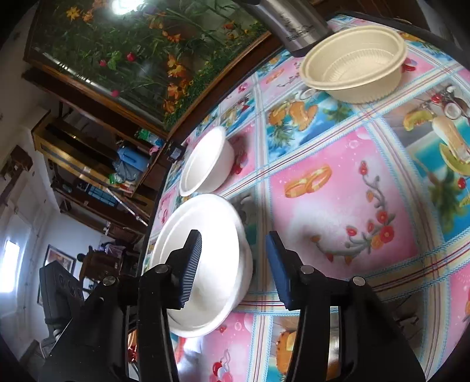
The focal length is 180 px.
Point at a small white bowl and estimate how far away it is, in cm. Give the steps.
Location: (214, 161)
Edges: (189, 195), (226, 139)
Span in pixels = sqrt((226 - 189)^2 + (195 - 139)^2) = 67 px
Actual span: about 9.3 cm
Distance = focal length * actual span / span in pixels = 180 * 9.3 / 67 = 25.0 cm
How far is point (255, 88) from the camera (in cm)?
37.1
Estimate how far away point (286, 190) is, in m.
0.18
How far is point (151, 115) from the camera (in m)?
1.33
